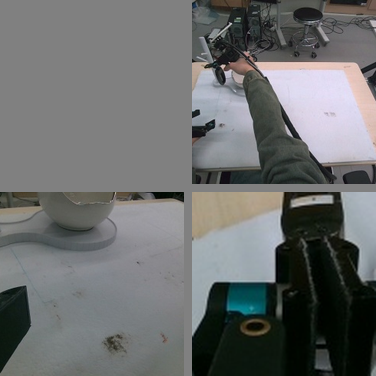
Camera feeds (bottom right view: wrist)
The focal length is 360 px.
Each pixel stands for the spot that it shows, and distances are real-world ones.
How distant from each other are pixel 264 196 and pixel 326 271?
0.31m

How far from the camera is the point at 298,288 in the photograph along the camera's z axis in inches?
3.44

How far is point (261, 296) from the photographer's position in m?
0.09

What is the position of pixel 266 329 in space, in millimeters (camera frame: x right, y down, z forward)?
(-4, 9, 73)

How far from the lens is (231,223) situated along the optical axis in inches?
15.06

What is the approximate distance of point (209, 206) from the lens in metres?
0.40

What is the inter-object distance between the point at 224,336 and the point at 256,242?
0.28 metres

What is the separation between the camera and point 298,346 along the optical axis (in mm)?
86

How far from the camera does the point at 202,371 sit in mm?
76

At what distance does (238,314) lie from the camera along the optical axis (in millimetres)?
88

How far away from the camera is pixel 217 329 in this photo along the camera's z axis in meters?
0.08

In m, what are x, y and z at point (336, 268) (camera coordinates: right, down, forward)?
(0.013, -0.004, 0.091)

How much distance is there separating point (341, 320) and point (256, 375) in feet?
0.10

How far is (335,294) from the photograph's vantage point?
0.292ft

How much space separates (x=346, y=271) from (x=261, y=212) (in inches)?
11.96

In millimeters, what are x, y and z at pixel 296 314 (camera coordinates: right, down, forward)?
(3, 7, 83)
